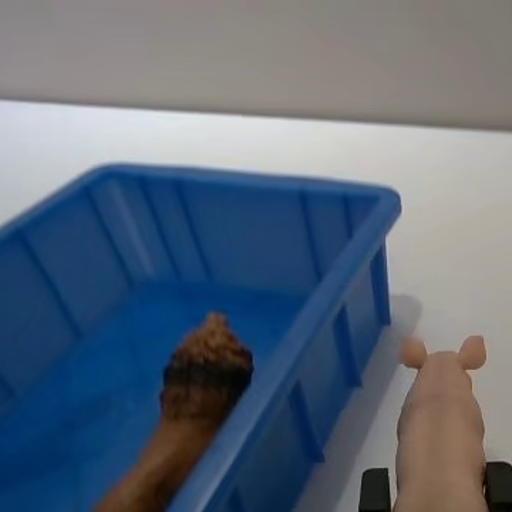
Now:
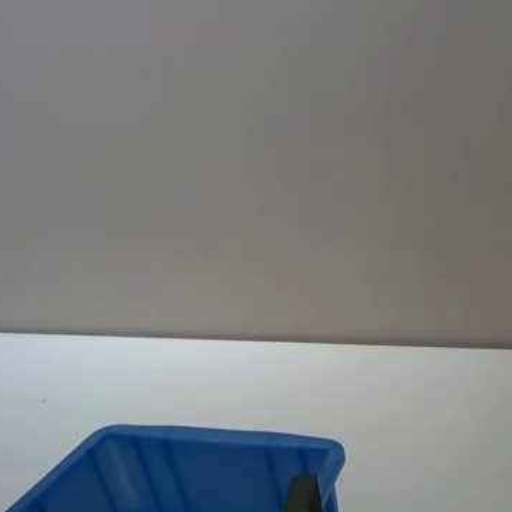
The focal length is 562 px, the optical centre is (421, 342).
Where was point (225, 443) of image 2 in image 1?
[251, 188]
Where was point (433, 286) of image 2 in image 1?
[511, 50]
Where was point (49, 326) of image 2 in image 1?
[59, 98]
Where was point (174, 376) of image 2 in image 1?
[199, 151]
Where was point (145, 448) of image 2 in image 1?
[156, 196]
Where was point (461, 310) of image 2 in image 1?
out of view
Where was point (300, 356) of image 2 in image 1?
[345, 137]
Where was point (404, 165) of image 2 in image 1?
out of view
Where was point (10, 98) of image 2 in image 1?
out of view
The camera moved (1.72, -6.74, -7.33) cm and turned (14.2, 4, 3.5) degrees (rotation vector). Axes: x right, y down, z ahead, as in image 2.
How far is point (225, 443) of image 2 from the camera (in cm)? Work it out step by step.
Match in image 1: (251, 188)
Lens distortion: small
With the camera's turn undone = (251, 188) rotated by (-14.2, -4, -3.5) degrees = (209, 341)
Shift in y = 341 − 443 = -102 px
Pixels from centre = 341 − 342 = -1 px
Depth = (focal length × move down − pixels from centre × move ahead) / shift = (562 × (-6.74) − (-1) × (-7.33)) / (-102) = (-3787.88 − 7.33) / (-102) = -3795.21 / (-102) = 37.2 cm
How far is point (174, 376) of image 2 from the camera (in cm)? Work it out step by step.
Match in image 1: (199, 151)
Lens distortion: small
With the camera's turn undone = (199, 151) rotated by (-14.2, -4, -3.5) degrees = (157, 308)
Shift in y = 308 − 376 = -68 px
Pixels from centre = 308 − 342 = -34 px
Depth = (focal length × move down − pixels from centre × move ahead) / shift = (562 × (-6.74) − (-34) × (-7.33)) / (-68) = (-3787.88 − 249.22) / (-68) = -4037.1 / (-68) = 59.4 cm
